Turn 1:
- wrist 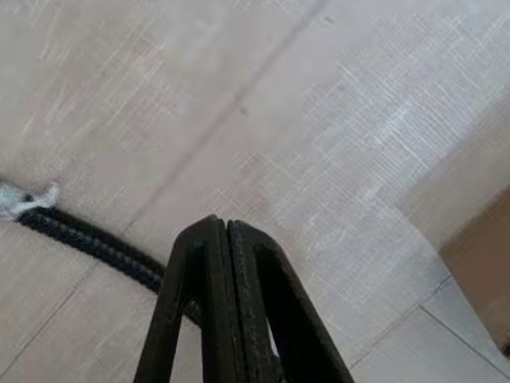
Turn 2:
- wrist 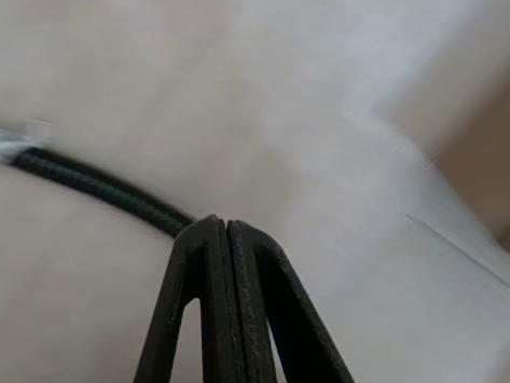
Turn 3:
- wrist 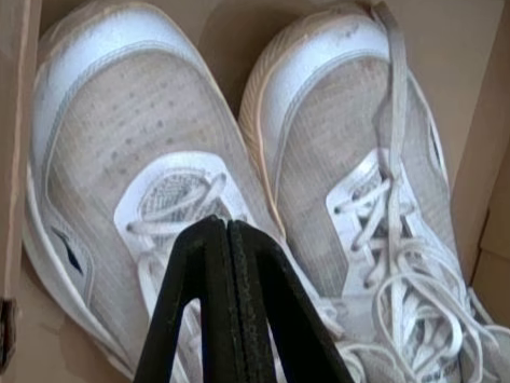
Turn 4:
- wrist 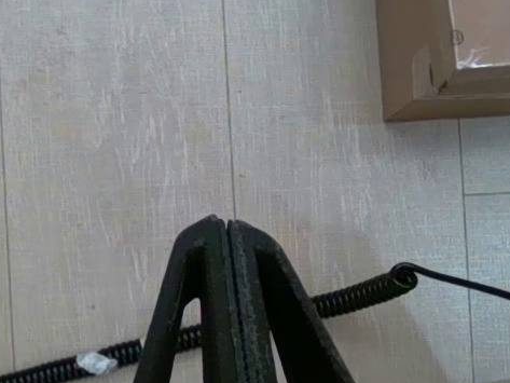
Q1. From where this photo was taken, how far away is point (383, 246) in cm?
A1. Roughly 56.5 centimetres

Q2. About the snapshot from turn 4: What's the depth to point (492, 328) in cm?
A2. Roughly 57.8 centimetres

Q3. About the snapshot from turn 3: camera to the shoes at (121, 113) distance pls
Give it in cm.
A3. Roughly 24.3 centimetres

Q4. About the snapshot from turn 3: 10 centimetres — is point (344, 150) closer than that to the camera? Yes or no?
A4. No

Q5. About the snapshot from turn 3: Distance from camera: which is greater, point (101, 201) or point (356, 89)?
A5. Point (356, 89)

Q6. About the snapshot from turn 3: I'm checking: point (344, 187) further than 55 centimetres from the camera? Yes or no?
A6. No

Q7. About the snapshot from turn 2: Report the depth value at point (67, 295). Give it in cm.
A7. Roughly 52.9 centimetres

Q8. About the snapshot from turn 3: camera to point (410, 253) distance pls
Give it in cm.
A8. Roughly 29.5 centimetres

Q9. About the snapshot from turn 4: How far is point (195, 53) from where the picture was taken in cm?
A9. Roughly 55.7 centimetres

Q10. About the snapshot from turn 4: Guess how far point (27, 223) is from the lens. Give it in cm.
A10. Roughly 52.1 centimetres

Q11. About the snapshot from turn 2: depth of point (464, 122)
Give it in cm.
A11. Roughly 50.9 centimetres

